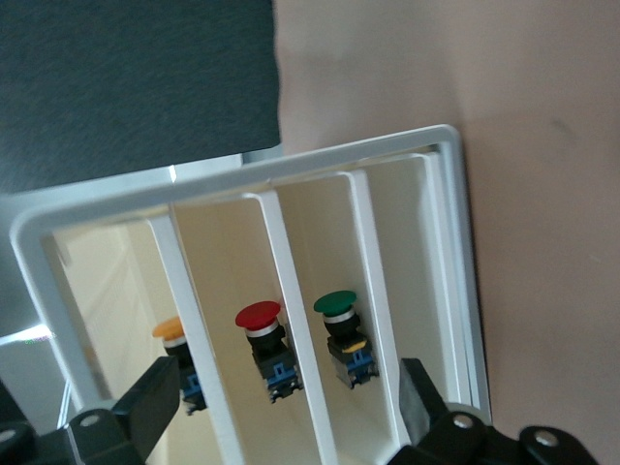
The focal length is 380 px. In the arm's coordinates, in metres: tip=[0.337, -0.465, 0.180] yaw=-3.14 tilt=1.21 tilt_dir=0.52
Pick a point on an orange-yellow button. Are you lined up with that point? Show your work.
Orange-yellow button: at (170, 329)
Spot straight below the gripper: (576, 268)
Offset right in the picture: about -0.143 m
Offset up in the picture: about -0.084 m
Picture right, in the arm's axes = (cos(yaw), sin(yaw)) = (cos(-3.14), sin(-3.14)) = (-1.000, -0.002)
Picture up, in the arm's axes = (-sin(yaw), cos(yaw)) = (0.002, -1.000)
Move = offset right * picture right + offset up * picture up = -0.143 * (-1.000, -0.002) + (-0.084) * (0.002, -1.000) = (0.143, 0.084) m
Target = tip + move = (0.337, -0.465) + (0.143, 0.084) = (0.480, -0.381) m
Length of the move = sqrt(0.143^2 + 0.084^2) = 0.166 m
Lined up (within 0.02 m)? 0.166 >= 0.02, so no
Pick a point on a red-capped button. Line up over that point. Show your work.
Red-capped button: at (260, 318)
Spot straight below the gripper: (576, 268)
Offset right in the picture: about -0.120 m
Offset up in the picture: about -0.079 m
Picture right, in the arm's axes = (cos(yaw), sin(yaw)) = (cos(-3.14), sin(-3.14)) = (-1.000, -0.002)
Picture up, in the arm's axes = (-sin(yaw), cos(yaw)) = (0.002, -1.000)
Move = offset right * picture right + offset up * picture up = -0.120 * (-1.000, -0.002) + (-0.079) * (0.002, -1.000) = (0.120, 0.079) m
Target = tip + move = (0.337, -0.465) + (0.120, 0.079) = (0.457, -0.386) m
Length of the move = sqrt(0.120^2 + 0.079^2) = 0.144 m
Lined up before the move (within 0.02 m)? 0.144 >= 0.02, so no
